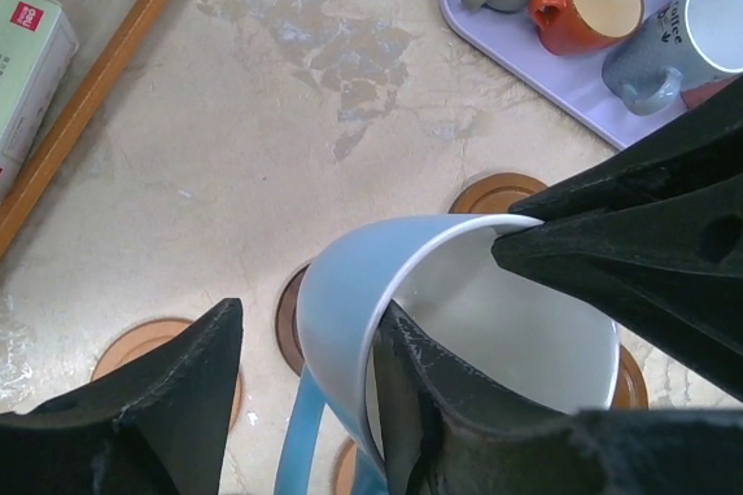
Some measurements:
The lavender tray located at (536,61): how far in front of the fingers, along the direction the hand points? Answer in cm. Around 28.6 cm
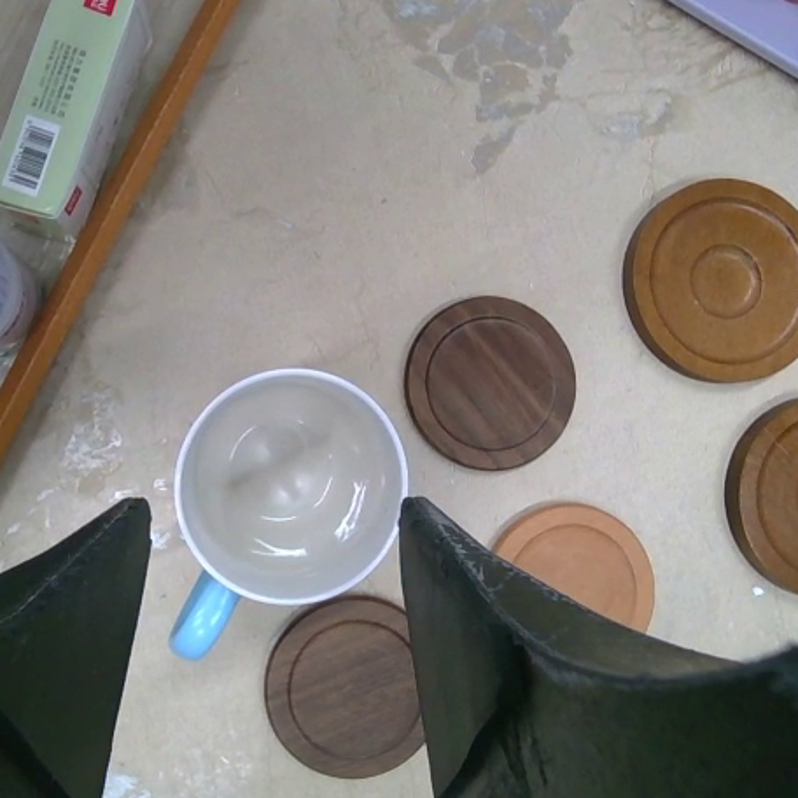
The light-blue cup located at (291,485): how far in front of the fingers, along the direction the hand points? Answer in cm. Around 11.2 cm
